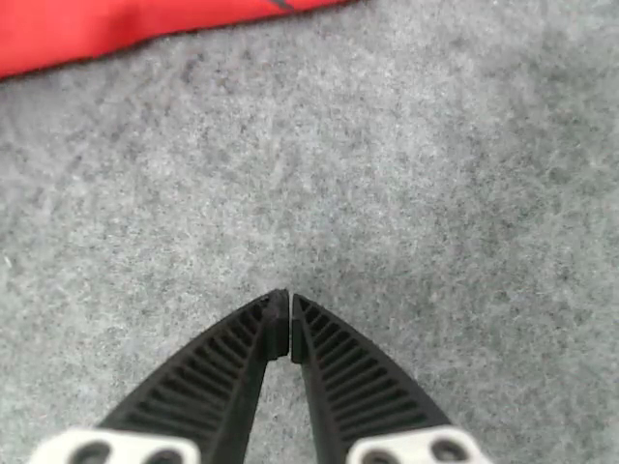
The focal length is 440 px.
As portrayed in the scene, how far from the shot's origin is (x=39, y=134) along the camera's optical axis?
0.178m

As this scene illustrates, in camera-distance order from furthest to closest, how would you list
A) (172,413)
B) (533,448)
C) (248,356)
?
(533,448) → (248,356) → (172,413)

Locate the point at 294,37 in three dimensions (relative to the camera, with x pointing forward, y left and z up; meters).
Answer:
(0.181, 0.004, 0.079)

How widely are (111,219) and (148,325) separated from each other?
45mm

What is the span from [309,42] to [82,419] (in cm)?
17.5

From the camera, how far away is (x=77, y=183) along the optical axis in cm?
17.9

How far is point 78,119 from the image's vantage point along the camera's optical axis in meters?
0.179

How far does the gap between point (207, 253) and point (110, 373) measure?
5.9 centimetres

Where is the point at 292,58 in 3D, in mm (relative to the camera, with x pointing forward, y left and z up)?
(182, 5, 70)

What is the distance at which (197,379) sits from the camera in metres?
0.091

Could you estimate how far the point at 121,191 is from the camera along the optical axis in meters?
0.179

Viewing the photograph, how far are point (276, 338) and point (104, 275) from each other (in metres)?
0.091

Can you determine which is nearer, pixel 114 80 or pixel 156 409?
pixel 156 409

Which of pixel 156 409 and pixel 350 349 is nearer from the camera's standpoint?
pixel 156 409

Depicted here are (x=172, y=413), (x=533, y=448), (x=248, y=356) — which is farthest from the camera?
(x=533, y=448)

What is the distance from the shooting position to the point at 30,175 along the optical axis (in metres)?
0.178

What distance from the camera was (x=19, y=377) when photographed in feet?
0.563

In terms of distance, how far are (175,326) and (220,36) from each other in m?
0.118

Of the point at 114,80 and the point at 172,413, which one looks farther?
the point at 114,80

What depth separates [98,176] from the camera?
0.590 feet

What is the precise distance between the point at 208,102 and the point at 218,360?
119mm

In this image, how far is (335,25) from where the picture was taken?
0.183 m

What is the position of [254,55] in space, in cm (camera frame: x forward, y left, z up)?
(18.0, 2.0, 7.1)
